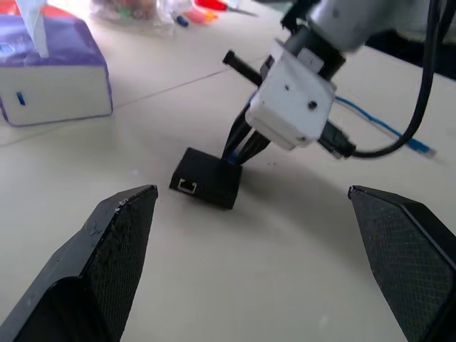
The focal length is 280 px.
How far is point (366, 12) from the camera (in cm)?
18.5
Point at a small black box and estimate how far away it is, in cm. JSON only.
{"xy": [203, 176], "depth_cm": 23.4}
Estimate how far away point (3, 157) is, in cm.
22.8
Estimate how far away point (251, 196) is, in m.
0.243
